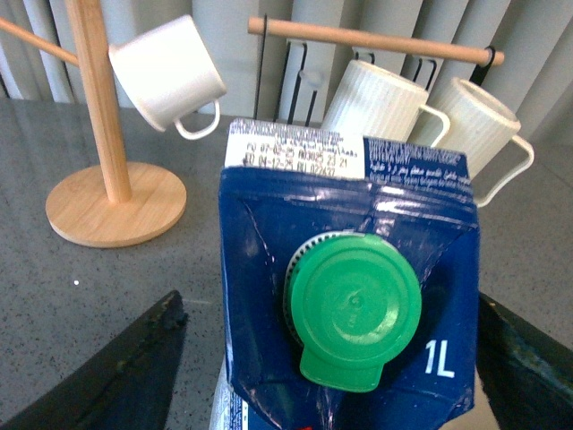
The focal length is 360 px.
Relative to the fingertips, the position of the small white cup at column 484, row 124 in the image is higher.
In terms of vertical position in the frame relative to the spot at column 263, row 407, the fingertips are further up.
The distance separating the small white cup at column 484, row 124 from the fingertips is 28 centimeters.
